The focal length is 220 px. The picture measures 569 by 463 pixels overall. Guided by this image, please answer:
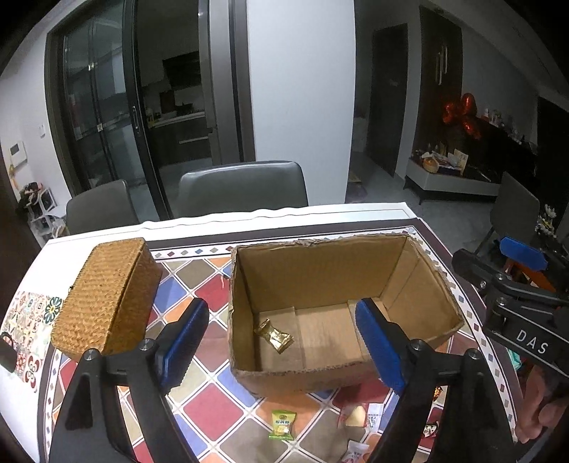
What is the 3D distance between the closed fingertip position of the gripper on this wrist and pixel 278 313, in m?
0.215

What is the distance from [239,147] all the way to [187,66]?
98.07 inches

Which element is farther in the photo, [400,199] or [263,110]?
[400,199]

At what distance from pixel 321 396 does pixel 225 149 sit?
1.443m

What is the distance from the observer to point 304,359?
0.276 metres

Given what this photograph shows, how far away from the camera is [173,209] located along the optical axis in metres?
1.983

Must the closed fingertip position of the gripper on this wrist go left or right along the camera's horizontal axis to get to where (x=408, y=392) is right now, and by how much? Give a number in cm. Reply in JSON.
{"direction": "right", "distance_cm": 4.2}

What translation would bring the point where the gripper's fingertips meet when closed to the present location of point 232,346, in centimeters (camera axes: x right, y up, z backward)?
(-3.9, -4.8, -2.6)

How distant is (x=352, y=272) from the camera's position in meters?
0.293

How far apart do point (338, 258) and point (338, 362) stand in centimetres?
15.1

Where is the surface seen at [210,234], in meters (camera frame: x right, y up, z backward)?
(-0.175, 0.020, -0.516)

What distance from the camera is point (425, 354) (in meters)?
0.064

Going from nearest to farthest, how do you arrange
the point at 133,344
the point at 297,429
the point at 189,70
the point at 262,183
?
the point at 297,429 → the point at 133,344 → the point at 262,183 → the point at 189,70

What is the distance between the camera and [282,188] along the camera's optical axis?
1.955 ft

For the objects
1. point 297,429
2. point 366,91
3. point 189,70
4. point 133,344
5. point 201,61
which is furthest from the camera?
point 366,91

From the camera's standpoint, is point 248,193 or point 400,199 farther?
point 400,199

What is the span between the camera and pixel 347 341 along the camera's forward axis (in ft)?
0.965

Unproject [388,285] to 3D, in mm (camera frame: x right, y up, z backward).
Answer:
(171, -70, -318)

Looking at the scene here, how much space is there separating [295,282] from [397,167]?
2.697 meters

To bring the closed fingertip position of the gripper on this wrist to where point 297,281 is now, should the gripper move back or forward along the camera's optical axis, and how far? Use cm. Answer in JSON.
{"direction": "forward", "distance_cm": 16.2}

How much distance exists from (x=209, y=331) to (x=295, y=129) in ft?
3.745

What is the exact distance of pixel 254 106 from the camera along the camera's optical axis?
101.7 centimetres

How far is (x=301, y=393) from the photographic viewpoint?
0.761 feet

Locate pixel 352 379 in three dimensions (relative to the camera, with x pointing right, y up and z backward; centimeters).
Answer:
(7.8, -15.1, -19.8)

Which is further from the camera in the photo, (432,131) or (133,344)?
(432,131)

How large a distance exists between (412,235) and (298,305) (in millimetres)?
365

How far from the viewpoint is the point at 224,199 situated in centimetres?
59.2
